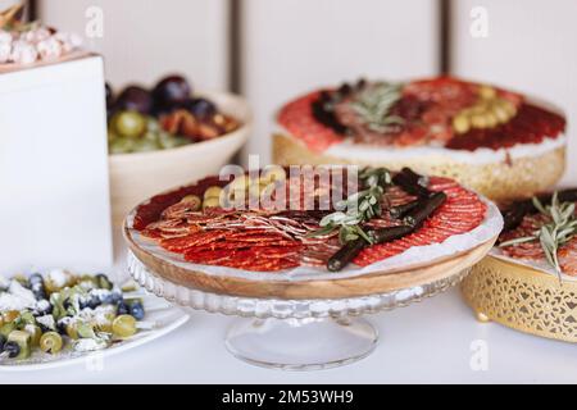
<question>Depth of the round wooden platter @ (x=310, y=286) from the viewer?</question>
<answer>110.7 cm.</answer>
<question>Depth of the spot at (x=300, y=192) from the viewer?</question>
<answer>127.0 cm.</answer>
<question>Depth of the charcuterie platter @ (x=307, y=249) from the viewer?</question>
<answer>116.0 cm.</answer>
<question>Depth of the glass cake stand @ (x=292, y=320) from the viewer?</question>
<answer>126.9 cm.</answer>
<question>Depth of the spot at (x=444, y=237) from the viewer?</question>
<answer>118.0 cm.</answer>
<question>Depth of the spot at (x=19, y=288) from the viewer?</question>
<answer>128.0 cm.</answer>
